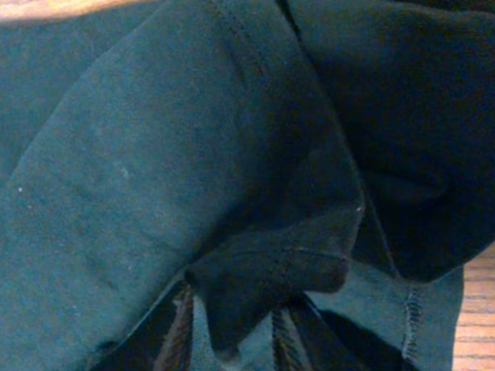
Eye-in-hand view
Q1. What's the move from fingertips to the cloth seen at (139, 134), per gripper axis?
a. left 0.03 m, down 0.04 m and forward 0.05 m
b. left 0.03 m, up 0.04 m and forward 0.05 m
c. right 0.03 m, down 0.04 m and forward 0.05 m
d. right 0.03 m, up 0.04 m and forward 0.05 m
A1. b

